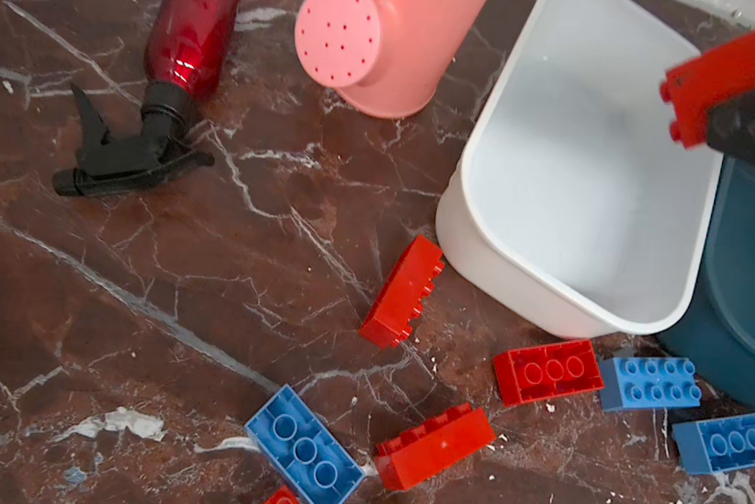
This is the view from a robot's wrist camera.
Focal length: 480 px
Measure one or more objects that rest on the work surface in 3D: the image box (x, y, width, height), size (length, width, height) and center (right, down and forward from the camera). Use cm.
1. blue toy brick: [600, 357, 102, 55], [6.3, 3.2, 2.4], [18.5, 9.0, 34.9] cm

